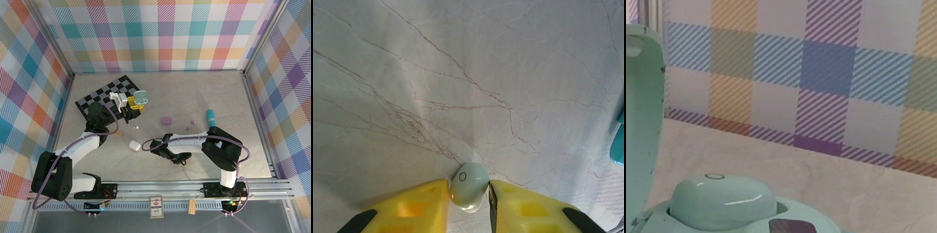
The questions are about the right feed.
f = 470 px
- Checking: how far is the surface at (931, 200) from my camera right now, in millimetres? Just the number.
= 669
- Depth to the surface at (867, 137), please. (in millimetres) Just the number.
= 825
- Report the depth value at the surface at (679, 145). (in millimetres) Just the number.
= 750
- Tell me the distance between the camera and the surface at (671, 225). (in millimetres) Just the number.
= 80
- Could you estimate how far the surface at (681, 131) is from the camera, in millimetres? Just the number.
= 804
